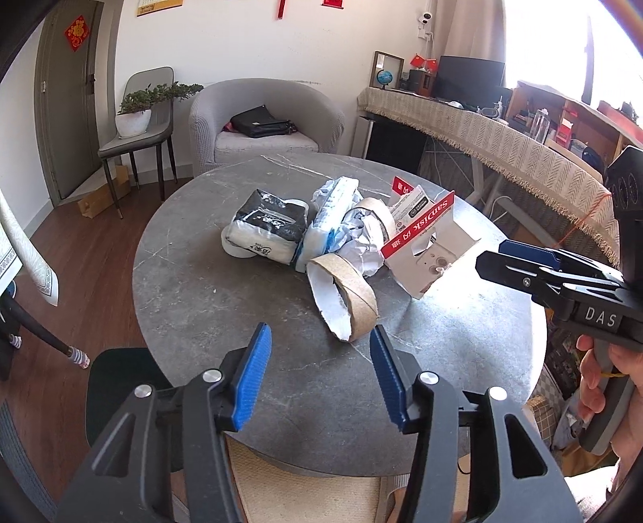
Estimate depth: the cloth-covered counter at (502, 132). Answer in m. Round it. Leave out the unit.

0.60

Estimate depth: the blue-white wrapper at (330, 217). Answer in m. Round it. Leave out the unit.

0.16

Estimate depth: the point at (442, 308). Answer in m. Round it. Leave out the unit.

0.18

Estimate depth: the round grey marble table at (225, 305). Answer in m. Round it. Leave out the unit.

0.16

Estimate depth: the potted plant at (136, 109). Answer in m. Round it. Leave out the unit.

0.77

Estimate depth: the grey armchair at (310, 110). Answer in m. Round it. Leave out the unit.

1.07

